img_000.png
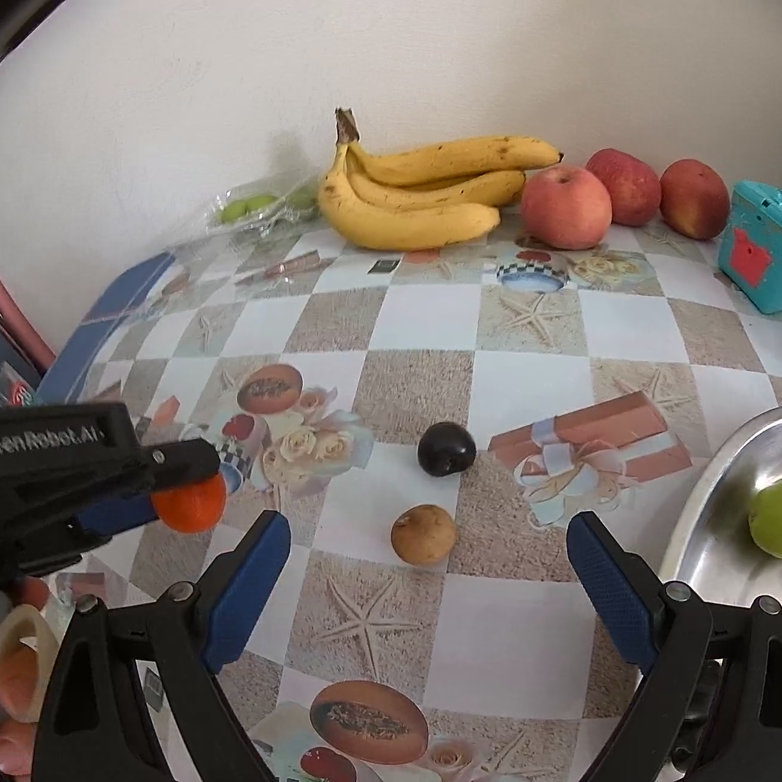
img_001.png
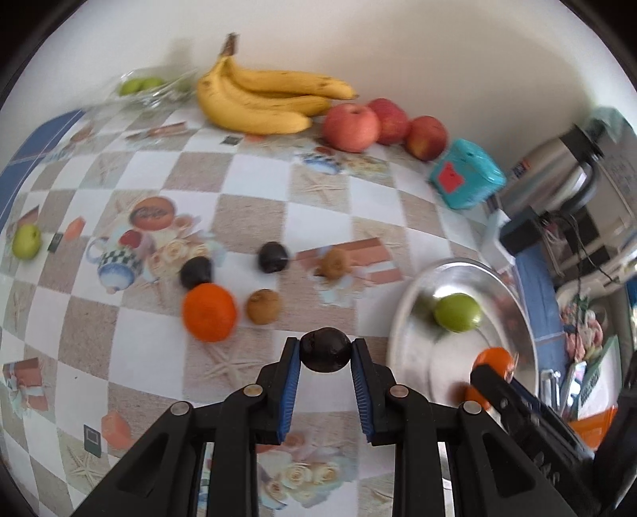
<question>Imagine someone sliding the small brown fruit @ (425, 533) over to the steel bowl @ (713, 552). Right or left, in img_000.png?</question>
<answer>right</answer>
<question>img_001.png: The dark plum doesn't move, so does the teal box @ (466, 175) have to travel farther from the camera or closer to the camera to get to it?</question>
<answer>closer</answer>
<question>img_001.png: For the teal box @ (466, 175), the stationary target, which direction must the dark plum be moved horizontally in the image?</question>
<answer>right</answer>
